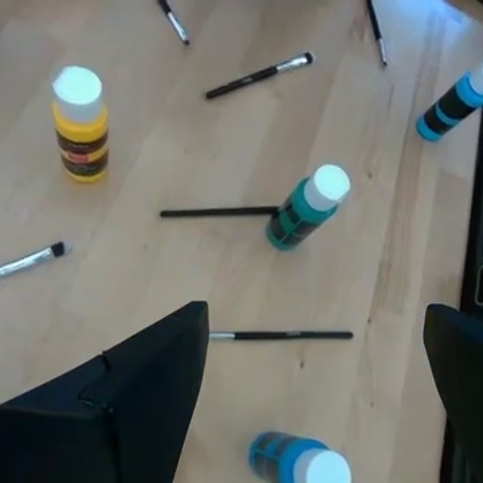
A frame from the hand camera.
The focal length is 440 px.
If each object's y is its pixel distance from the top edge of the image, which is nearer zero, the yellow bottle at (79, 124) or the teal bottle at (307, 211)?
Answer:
the yellow bottle
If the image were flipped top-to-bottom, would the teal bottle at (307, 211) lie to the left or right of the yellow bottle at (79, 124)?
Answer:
right
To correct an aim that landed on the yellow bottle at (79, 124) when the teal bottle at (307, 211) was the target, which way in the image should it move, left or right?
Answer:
right
